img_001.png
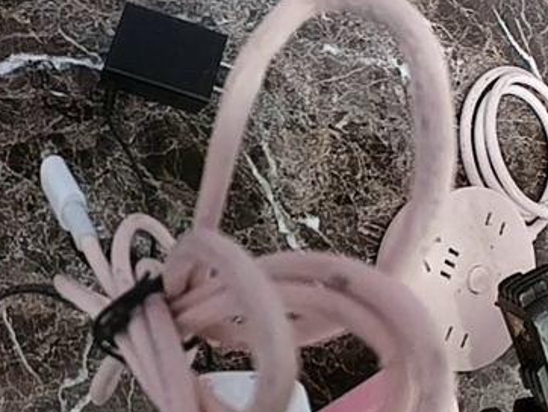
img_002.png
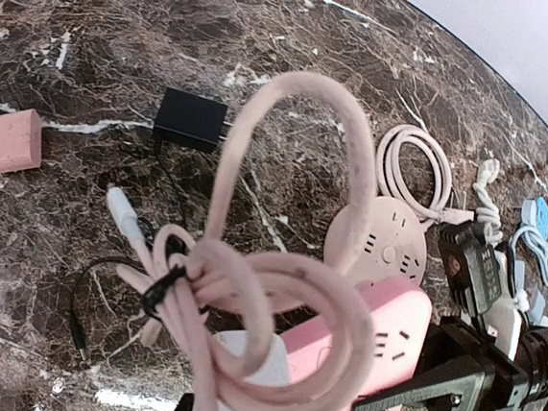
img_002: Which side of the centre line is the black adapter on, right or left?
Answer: Left.
